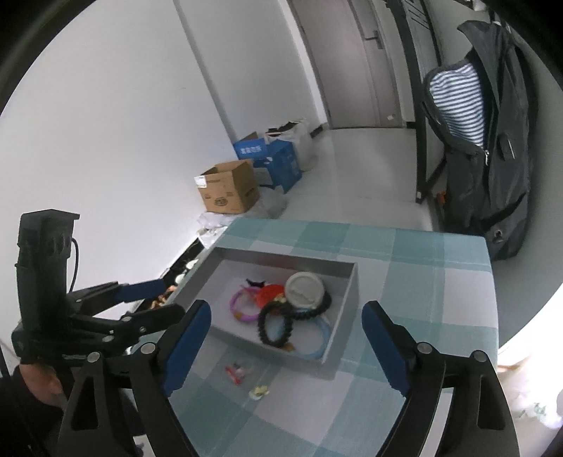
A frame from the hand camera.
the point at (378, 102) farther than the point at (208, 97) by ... 30 in
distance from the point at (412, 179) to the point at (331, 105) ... 59 in
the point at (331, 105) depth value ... 79 in
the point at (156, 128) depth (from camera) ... 32 in
